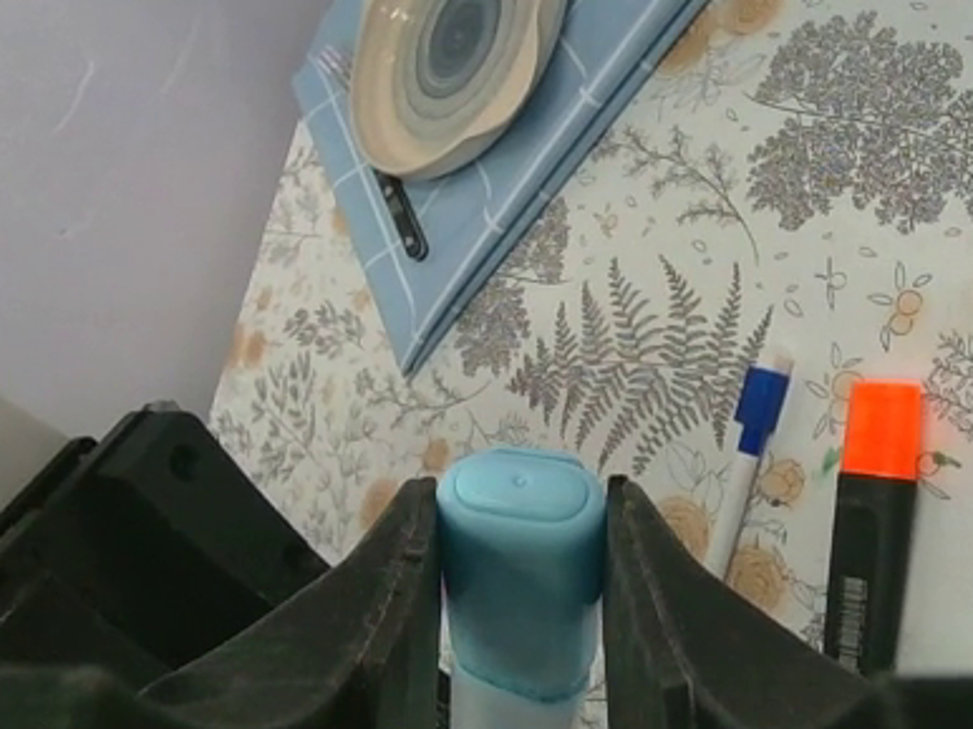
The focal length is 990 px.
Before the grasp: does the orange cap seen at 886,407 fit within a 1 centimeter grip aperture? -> No.
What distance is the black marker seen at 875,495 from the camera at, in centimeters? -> 33 centimeters.
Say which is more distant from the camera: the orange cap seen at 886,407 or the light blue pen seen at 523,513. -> The orange cap.
